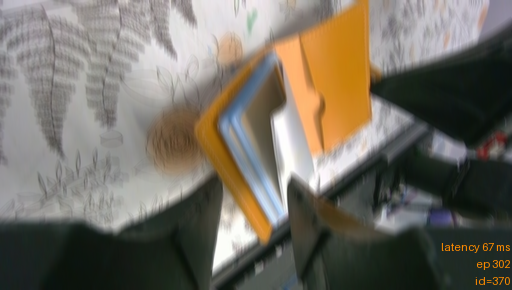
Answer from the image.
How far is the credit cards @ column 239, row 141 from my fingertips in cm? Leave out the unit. 2.9
